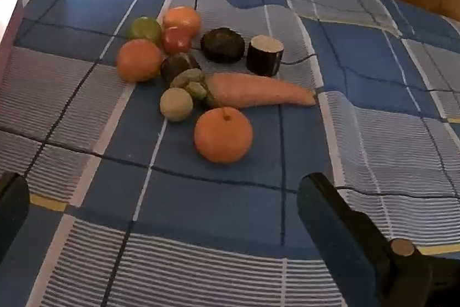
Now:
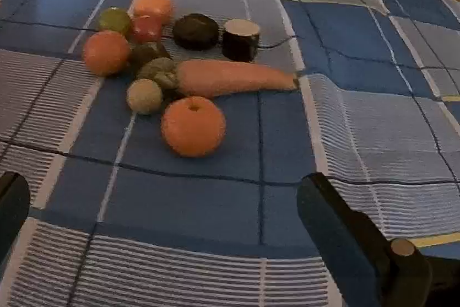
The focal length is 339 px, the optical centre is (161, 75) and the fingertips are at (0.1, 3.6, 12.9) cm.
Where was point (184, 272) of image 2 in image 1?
[213, 269]
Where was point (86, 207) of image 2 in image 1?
[121, 206]
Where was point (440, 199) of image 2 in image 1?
[443, 213]
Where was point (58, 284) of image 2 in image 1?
[94, 278]
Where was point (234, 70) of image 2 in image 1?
[259, 84]
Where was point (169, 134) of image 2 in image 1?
[201, 141]
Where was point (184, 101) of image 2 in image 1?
[215, 110]
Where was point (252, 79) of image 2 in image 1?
[275, 93]
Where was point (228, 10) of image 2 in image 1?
[252, 26]
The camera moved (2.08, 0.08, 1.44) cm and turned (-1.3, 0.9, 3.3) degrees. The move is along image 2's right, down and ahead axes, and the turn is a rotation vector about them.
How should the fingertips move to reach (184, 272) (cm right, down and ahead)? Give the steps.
Same point in image 1: (213, 269)
Lens distortion: too large to triangulate
Depth by eye ≈ 15.4 cm
Right of the camera ≈ 1.2 cm
Down from the camera ≈ 10.2 cm
Offset = (right, down, depth) - fingertips = (1.2, 10.2, 15.4) - (0.1, 3.6, 12.9) = (1.1, 6.6, 2.5) cm
Between the fingers? no
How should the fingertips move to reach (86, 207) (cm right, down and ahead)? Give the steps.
Same point in image 1: (121, 206)
Lens distortion: too large to triangulate
Depth by eye ≈ 18.3 cm
Right of the camera ≈ -4.4 cm
Down from the camera ≈ 7.6 cm
Offset = (right, down, depth) - fingertips = (-4.4, 7.6, 18.3) - (0.1, 3.6, 12.9) = (-4.5, 4.0, 5.4) cm
Between the fingers? no
